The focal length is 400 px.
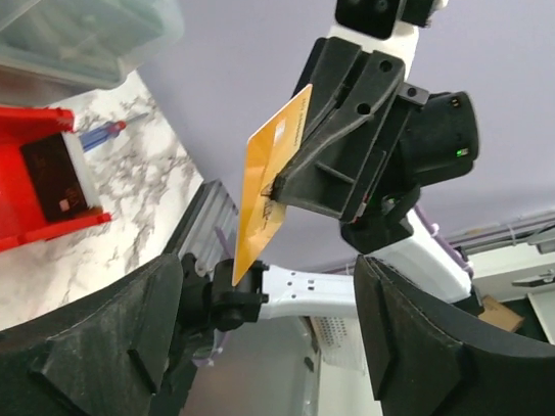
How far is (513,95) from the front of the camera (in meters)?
0.624

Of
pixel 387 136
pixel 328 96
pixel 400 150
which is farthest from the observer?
pixel 400 150

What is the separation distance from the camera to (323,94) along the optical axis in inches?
8.88

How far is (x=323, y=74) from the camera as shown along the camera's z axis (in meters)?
0.233

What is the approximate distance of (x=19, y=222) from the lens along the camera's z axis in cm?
41.3

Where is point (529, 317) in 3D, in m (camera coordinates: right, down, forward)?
(1.818, 0.787, 2.813)

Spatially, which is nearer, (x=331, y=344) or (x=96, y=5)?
(x=96, y=5)

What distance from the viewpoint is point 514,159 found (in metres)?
0.689

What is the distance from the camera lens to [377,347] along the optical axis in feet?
0.379

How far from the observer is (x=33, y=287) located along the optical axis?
0.409 metres

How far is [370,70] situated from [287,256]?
708 millimetres

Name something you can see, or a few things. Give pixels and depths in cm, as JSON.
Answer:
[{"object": "card", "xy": [257, 198], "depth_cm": 16.4}]

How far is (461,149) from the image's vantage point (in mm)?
299

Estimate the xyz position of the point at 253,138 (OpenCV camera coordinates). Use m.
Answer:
(-0.008, -0.024, 0.141)

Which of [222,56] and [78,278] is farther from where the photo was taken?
[222,56]

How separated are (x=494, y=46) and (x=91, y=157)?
59.5 centimetres

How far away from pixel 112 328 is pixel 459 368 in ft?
0.235

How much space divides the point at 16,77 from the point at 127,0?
0.127 metres
